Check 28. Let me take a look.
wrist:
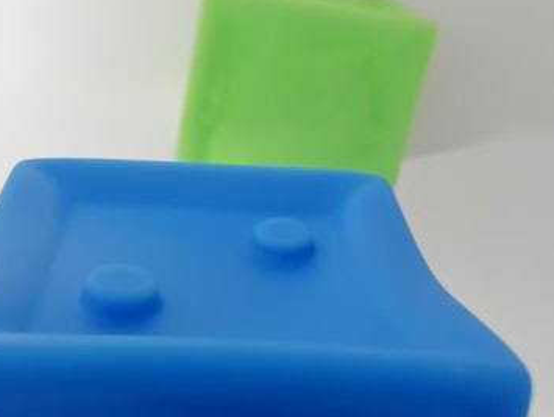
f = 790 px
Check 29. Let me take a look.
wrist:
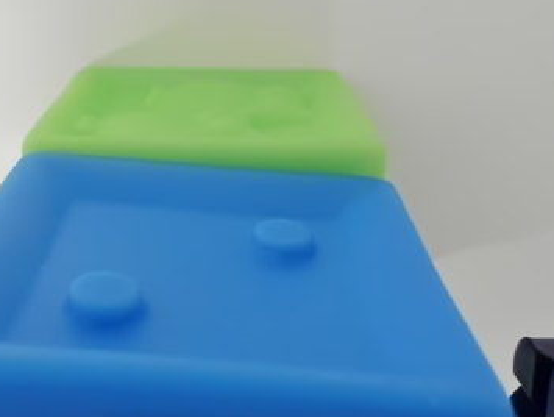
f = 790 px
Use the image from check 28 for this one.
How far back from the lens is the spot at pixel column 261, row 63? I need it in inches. 7 inches.
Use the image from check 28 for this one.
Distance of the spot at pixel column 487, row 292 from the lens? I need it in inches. 10 inches.
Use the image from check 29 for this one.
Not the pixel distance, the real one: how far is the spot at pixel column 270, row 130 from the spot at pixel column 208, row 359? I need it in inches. 2 inches.
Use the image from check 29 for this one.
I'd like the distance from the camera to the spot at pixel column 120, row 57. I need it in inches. 6 inches.
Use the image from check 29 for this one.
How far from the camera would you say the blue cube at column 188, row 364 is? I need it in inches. 3 inches.
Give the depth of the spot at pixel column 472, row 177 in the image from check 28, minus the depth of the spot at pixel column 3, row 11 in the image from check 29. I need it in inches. 4 inches.
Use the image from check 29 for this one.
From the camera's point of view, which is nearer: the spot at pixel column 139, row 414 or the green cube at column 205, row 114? The spot at pixel column 139, row 414.
